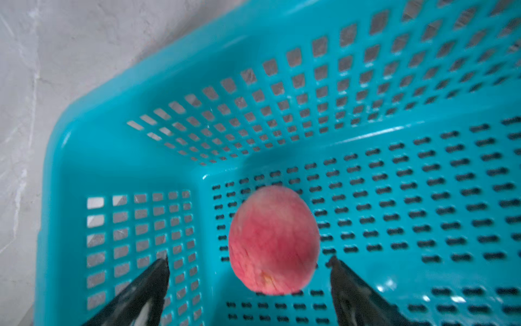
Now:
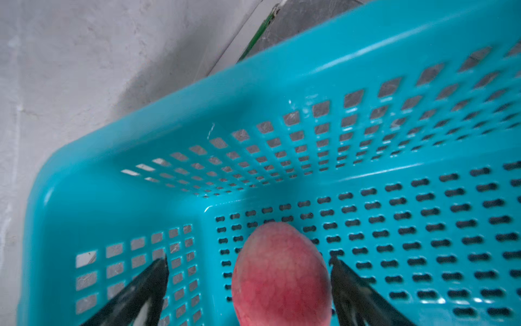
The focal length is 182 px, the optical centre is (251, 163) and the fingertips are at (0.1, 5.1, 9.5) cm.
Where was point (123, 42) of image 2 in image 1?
[129, 20]
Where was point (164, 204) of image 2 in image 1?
[164, 168]
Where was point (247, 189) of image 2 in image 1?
[241, 155]
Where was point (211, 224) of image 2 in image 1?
[208, 192]
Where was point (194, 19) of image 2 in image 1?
[195, 1]
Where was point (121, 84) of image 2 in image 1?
[126, 61]
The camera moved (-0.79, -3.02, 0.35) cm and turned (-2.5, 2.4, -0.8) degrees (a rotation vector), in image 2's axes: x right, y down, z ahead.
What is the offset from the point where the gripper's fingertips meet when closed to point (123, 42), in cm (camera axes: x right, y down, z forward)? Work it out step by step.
Match in image 1: (129, 20)
Lens distortion: small
Corrected for the turn = (129, 20) rotated by (2.5, -2.4, 0.8) degrees = (115, 0)
Shift in y = 0 - 42 = -42 px
Pixels from centre = 0 - 163 = -163 px
Depth = (focal length * move down - pixels from centre * move ahead) / shift = (182 * (-3.02) - (-163) * 0.35) / (-42) = (-549.64 - (-57.05)) / (-42) = -492.59 / (-42) = 11.7 cm
Right of the camera ≈ -8.2 cm
Down from the camera ≈ -7.2 cm
From the fingertips = (right, down, depth) - fingertips = (-8.2, -7.2, 11.7) - (0.1, 5.1, 9.5) = (-8.3, -12.3, 2.2) cm
Between the fingers? no
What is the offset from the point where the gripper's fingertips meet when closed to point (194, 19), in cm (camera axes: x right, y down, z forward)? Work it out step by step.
Match in image 1: (195, 1)
Lens distortion: small
Corrected for the turn = (195, 1) rotated by (2.5, -2.4, 0.8) degrees = (186, -17)
Shift in y = -17 - 19 = -36 px
Pixels from centre = -17 - 163 = -180 px
Depth = (focal length * move down - pixels from centre * move ahead) / shift = (182 * (-3.02) - (-180) * 0.35) / (-36) = (-549.64 - (-63)) / (-36) = -486.64 / (-36) = 13.5 cm
Right of the camera ≈ -4.1 cm
Down from the camera ≈ -9.9 cm
From the fingertips = (right, down, depth) - fingertips = (-4.1, -9.9, 13.5) - (0.1, 5.1, 9.5) = (-4.2, -15.0, 4.0) cm
Between the fingers? no
